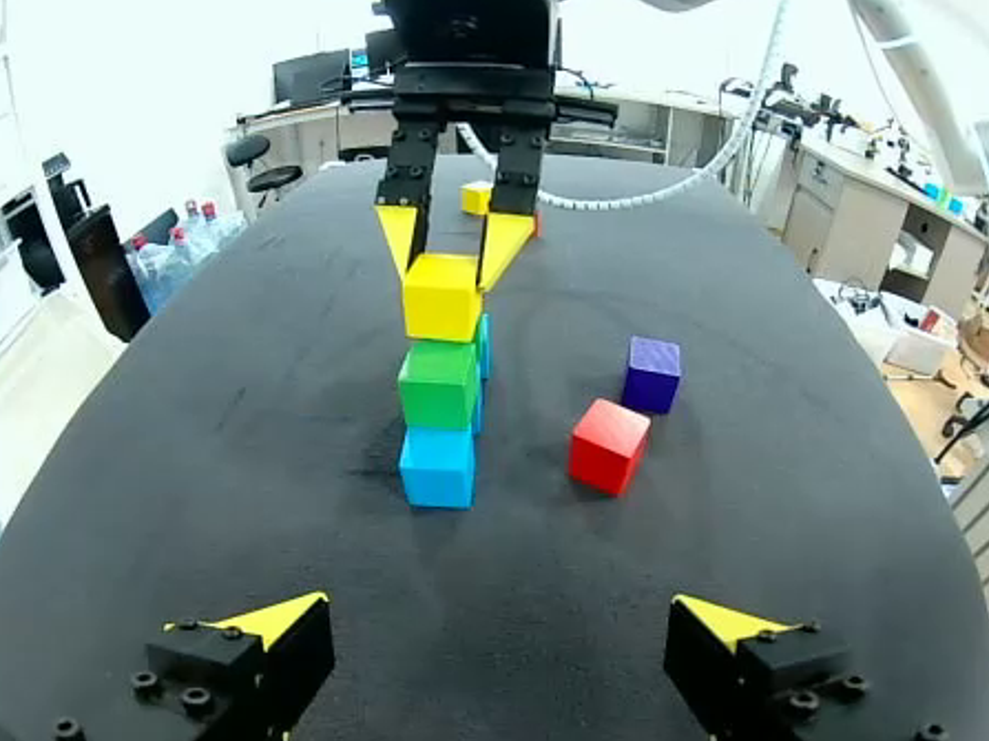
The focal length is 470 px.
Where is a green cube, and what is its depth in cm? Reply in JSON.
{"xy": [439, 379], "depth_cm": 19.7}
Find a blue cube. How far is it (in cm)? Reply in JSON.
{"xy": [439, 456], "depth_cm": 20.5}
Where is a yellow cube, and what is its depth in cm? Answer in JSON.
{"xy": [439, 288], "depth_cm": 18.9}
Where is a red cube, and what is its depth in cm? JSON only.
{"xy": [611, 434], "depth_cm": 21.4}
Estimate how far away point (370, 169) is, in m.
0.662
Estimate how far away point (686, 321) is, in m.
0.334
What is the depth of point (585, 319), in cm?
33.3
